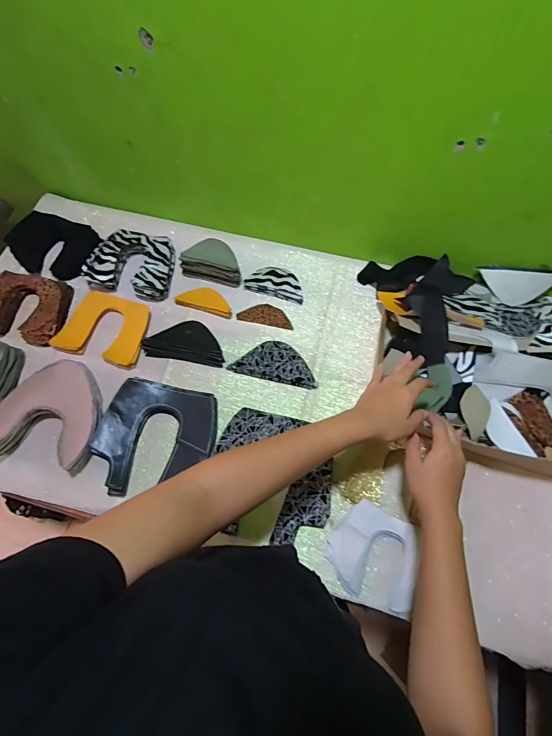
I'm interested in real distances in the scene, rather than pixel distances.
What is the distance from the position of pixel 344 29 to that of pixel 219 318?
0.461 metres

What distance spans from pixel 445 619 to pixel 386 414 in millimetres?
215

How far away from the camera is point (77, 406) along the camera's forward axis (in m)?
0.611

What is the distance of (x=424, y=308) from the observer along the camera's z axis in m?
0.606

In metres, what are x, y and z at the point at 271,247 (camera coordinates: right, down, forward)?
(-0.009, -0.255, 0.797)

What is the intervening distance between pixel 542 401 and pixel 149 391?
64.3 cm

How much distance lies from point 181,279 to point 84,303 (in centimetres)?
19.0

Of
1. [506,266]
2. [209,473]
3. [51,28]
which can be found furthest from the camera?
[506,266]

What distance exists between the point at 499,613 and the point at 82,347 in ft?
2.588

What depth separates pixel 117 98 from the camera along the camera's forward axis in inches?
24.56

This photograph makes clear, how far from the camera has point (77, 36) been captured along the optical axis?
1.841 ft

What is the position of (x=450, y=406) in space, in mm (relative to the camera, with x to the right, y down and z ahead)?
(291, 64, 630)

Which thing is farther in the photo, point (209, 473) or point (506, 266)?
point (506, 266)

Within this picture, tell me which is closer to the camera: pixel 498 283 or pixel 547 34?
pixel 547 34

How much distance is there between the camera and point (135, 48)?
540 mm

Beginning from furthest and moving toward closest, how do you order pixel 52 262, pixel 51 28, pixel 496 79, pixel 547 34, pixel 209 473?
pixel 52 262, pixel 51 28, pixel 496 79, pixel 547 34, pixel 209 473

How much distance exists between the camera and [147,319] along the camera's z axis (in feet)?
2.343

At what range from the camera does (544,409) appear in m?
0.601

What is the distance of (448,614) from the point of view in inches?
15.00

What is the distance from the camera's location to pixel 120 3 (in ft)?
1.646

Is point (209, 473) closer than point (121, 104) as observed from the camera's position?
Yes

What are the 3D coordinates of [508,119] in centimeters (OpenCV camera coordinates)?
(30.0, -32.1, 48.6)

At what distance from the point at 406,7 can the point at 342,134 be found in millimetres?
172
